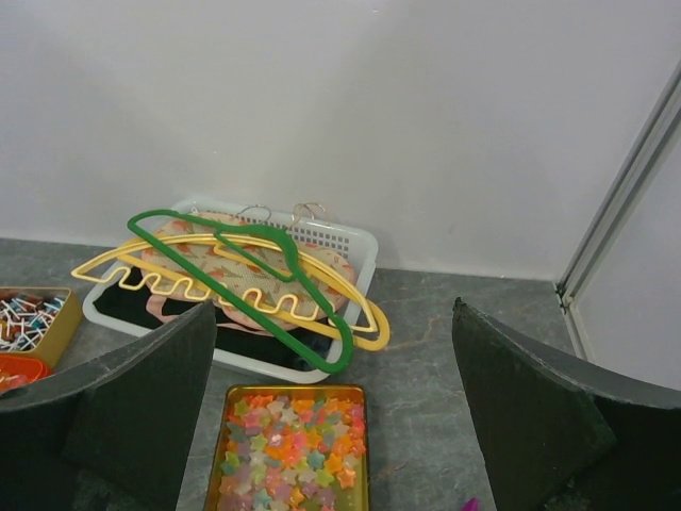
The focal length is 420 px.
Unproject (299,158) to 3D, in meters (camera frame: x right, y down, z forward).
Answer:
(-0.058, -0.145, 0.615)

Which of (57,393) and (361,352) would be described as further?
(361,352)

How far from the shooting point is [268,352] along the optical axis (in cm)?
50.5

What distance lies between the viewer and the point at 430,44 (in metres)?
0.491

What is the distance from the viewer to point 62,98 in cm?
59.6

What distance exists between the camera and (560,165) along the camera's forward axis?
573mm

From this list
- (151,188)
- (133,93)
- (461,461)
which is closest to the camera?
(461,461)

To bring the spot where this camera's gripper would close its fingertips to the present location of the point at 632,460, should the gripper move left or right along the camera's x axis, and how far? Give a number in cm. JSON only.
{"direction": "right", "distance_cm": 4.5}

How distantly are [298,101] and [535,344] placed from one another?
20.45 inches

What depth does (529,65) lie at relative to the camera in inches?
19.44

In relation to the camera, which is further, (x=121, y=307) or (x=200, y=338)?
(x=121, y=307)

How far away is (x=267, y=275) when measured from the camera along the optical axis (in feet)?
1.876

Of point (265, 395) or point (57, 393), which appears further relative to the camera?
point (265, 395)

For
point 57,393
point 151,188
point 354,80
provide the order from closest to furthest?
point 57,393 → point 354,80 → point 151,188

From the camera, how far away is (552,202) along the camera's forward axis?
24.15 inches

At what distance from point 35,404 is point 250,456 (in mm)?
468

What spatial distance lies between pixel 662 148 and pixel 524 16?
235mm

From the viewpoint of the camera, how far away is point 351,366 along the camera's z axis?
0.585 metres

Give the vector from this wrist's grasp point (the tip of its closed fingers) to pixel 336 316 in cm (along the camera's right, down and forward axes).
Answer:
(0.0, 5.0, 34.0)

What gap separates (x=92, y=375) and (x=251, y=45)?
52.1 centimetres

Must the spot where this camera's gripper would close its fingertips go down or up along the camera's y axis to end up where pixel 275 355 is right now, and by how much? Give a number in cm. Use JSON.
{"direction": "down", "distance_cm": 9.9}

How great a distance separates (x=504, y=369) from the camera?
0.339 ft

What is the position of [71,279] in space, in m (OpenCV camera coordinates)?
(-0.460, 0.040, 0.711)

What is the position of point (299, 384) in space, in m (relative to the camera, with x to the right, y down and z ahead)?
(-0.049, 0.160, 0.519)

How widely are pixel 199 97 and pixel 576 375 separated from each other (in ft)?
1.954

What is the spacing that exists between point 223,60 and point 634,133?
21.23 inches

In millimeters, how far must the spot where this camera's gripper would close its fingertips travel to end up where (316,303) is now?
369
